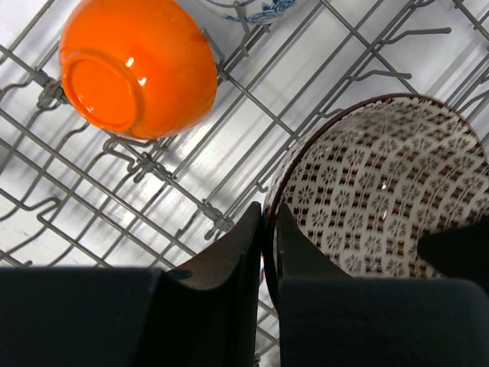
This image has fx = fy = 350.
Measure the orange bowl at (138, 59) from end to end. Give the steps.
Real size ~ 10.2 cm
Edges: (84, 117), (188, 13)
Apparent size = sqrt((188 - 84)**2 + (117 - 13)**2) = 147 px
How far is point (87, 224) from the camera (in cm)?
33.6
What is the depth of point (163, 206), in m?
0.352
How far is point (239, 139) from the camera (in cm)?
34.7
